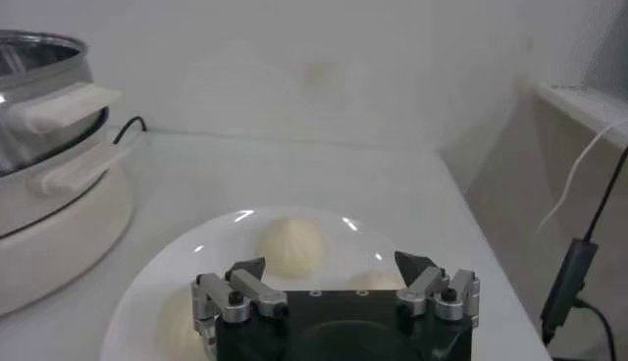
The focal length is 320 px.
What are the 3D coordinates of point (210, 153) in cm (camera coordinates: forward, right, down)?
(63.4, -20.8, -6.5)

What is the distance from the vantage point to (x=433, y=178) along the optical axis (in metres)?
0.62

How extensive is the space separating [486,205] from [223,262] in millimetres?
591

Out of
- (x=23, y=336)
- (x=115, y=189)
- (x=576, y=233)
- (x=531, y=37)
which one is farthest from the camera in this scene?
(x=576, y=233)

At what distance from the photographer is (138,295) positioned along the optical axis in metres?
0.33

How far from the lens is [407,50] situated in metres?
0.55

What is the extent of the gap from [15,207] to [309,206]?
345 millimetres

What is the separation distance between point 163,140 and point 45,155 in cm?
36.7

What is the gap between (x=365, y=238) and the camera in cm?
42.4

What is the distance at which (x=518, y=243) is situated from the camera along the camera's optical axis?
0.75 metres

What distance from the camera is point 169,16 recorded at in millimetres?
529

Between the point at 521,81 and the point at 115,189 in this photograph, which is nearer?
the point at 115,189

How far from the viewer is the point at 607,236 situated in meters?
0.56

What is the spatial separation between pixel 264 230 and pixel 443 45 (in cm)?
42.3

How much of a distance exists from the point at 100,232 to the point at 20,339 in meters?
0.12

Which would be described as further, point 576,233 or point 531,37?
point 576,233

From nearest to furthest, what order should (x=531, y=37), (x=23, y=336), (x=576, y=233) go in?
(x=23, y=336) → (x=531, y=37) → (x=576, y=233)

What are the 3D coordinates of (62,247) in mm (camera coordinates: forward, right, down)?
(340, -270, 65)

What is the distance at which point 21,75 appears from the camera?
10.90 inches

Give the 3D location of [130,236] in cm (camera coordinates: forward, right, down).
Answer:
(43.5, -25.3, 6.8)

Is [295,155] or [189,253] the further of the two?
[295,155]

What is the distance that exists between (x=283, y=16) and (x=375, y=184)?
0.32 m

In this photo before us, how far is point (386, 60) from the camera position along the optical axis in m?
0.56
